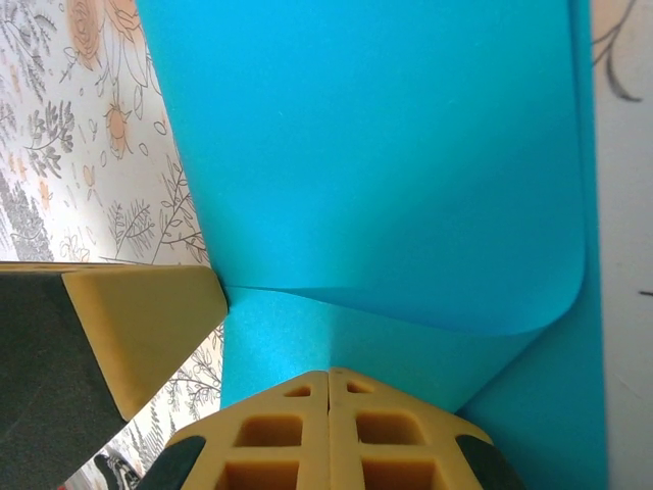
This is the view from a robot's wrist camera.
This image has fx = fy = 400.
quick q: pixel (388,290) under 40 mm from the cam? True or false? false
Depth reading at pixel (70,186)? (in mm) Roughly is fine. around 201 mm
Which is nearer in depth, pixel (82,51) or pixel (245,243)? pixel (245,243)
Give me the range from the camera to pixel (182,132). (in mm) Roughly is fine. around 110 mm
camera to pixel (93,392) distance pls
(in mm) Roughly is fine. around 86 mm
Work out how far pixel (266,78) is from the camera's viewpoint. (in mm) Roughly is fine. around 81 mm
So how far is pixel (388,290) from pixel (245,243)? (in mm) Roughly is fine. around 44 mm
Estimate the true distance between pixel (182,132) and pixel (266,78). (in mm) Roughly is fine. around 40 mm
